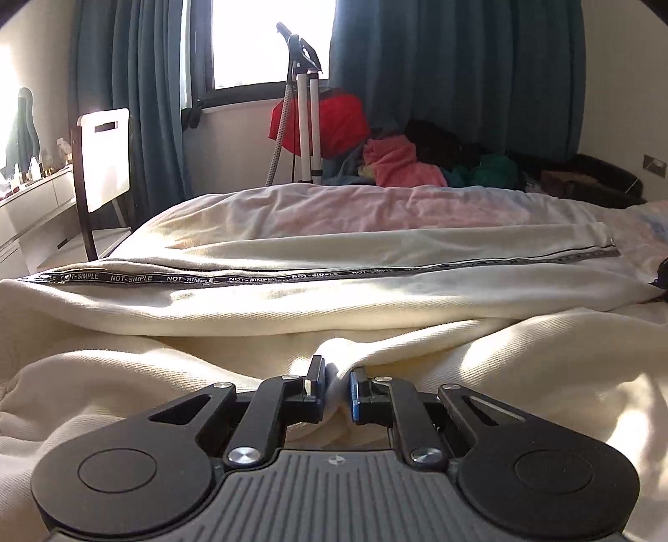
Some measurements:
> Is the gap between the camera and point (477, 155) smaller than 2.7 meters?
Yes.
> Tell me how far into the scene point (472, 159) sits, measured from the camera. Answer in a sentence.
From where the picture was taken, point (472, 159) is about 1.224 meters away.
